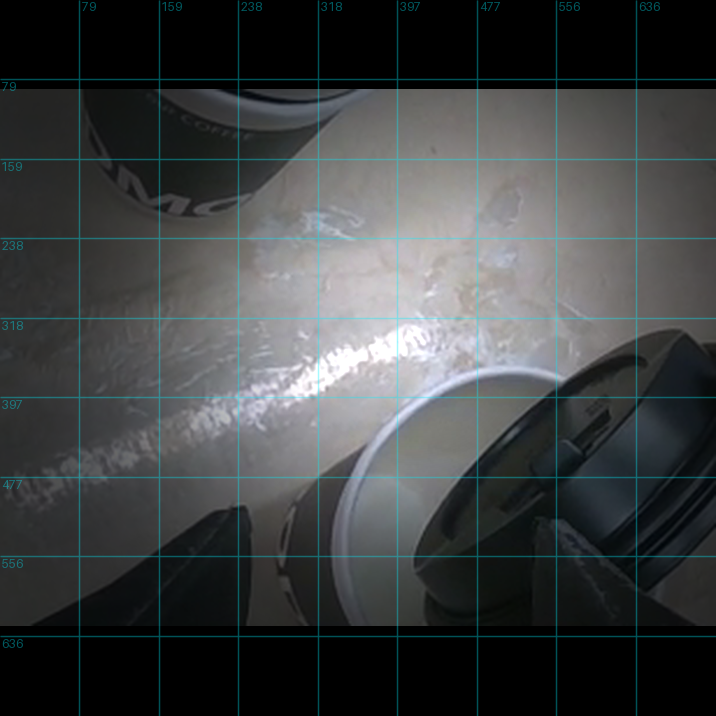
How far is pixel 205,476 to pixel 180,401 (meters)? Looks like 0.026 meters.
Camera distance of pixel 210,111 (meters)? 0.227 meters from the camera.
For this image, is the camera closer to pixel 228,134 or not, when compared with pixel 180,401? Yep
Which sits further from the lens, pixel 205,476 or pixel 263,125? Pixel 205,476, by depth.
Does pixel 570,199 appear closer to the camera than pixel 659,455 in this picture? Nope
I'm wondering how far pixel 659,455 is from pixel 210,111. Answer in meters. 0.137 meters
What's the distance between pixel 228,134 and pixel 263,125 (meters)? 0.012 meters
